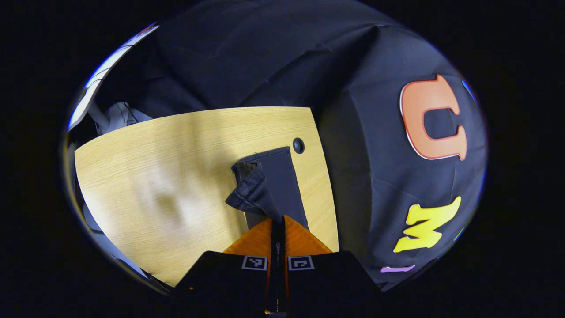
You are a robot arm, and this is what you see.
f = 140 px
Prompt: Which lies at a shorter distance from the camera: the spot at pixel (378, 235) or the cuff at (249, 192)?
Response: the cuff at (249, 192)

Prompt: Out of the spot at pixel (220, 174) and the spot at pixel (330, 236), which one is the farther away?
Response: the spot at pixel (330, 236)

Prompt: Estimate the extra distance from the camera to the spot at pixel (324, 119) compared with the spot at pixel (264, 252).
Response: 0.43 m

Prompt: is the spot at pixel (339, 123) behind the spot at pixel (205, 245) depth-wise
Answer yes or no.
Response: yes

